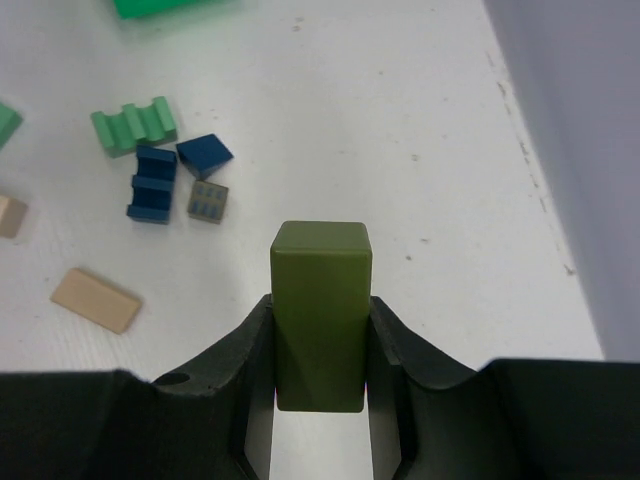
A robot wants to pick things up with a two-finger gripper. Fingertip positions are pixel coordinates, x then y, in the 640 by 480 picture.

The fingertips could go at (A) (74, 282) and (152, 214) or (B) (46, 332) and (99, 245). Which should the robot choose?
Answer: B

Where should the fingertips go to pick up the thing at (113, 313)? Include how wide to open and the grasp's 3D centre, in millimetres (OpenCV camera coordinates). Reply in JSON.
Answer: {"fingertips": [[80, 329], [117, 272]], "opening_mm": 53, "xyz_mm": [-188, 45, 321]}

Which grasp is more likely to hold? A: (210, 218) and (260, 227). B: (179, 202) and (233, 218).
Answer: B

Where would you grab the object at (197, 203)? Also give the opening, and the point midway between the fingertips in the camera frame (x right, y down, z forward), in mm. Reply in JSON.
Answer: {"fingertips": [[199, 234], [222, 177]], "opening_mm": 55, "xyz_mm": [-104, -36, 348]}

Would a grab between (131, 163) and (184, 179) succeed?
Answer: Yes

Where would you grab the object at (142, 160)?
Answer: [[131, 232], [177, 146]]

